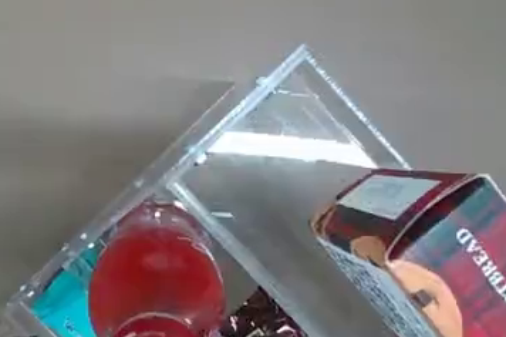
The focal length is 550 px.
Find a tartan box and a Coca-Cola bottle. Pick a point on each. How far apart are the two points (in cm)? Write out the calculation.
Tartan box: at (437, 246), depth ≈ 16.0 cm
Coca-Cola bottle: at (155, 292), depth ≈ 18.0 cm
Difference across the image ≈ 8.5 cm
Depth difference = 18.0 − 16.0 = 2.0 cm
Straight-line distance = √(difference across the image² + depth difference²) = √(8.5² + 2.0²) = 8.7 cm
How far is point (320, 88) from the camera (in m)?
0.233
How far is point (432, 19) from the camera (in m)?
0.399
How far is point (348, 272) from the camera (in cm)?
22.5
